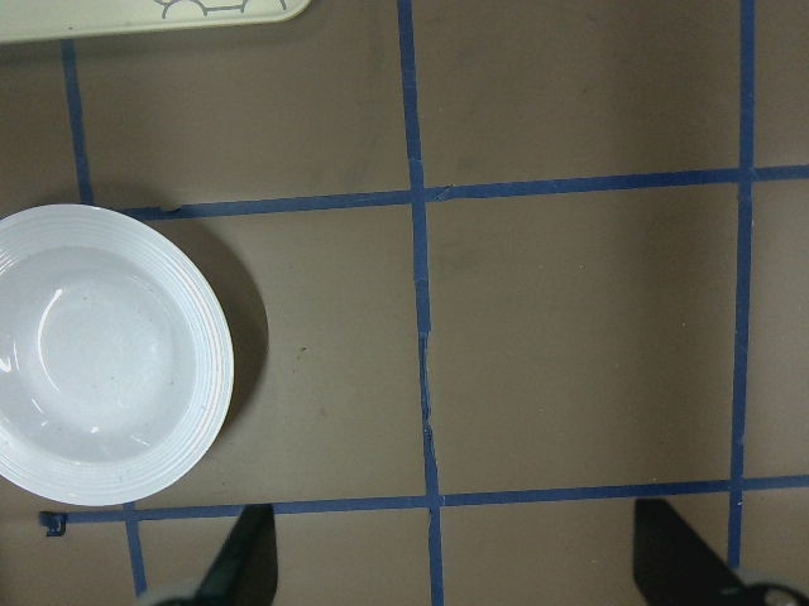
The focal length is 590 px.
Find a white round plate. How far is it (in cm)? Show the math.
Location: (101, 354)
Opposite edges: (116, 212), (116, 504)
Apparent span = 504 - 212 = 292 px
True span ≈ 21.8 cm
Distance from the camera = focal length × true span / apparent span = 590 × 21.8 / 292 = 44.0 cm
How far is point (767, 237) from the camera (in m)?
0.434
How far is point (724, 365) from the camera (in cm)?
44.9
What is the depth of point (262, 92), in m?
0.425
